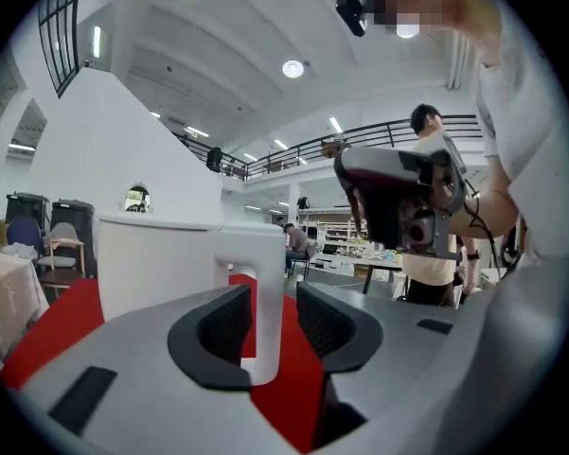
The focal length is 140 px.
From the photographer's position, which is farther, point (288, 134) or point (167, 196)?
point (288, 134)

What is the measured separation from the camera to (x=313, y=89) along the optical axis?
123.26 inches

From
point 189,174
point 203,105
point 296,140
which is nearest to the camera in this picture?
point 189,174

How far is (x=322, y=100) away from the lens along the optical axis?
3437 mm

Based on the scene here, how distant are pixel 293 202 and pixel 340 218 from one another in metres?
1.63

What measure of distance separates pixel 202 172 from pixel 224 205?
2461 mm

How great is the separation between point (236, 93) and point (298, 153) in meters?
2.85

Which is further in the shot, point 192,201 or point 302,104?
point 302,104

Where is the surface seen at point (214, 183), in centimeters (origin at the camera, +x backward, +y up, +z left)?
(-284.1, 95.2, 153.6)

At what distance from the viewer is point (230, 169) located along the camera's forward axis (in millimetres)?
4574

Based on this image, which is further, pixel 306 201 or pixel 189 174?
pixel 306 201

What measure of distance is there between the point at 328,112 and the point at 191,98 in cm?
452.7

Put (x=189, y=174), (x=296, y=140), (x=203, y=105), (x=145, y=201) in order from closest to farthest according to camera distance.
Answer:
(x=145, y=201) < (x=189, y=174) < (x=203, y=105) < (x=296, y=140)

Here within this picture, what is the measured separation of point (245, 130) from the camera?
4.71 metres

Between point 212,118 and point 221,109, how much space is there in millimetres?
565

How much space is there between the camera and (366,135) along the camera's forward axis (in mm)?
3123

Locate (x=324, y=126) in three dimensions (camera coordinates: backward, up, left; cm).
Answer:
(-430.1, 356.2, -144.9)

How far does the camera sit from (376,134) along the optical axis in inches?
115.52

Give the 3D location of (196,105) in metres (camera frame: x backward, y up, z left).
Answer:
(-3.381, 4.153, 2.963)

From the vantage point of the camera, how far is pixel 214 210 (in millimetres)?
2892

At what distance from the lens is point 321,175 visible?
3572 millimetres

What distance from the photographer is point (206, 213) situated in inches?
107.74

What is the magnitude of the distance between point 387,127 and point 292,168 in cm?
274.1
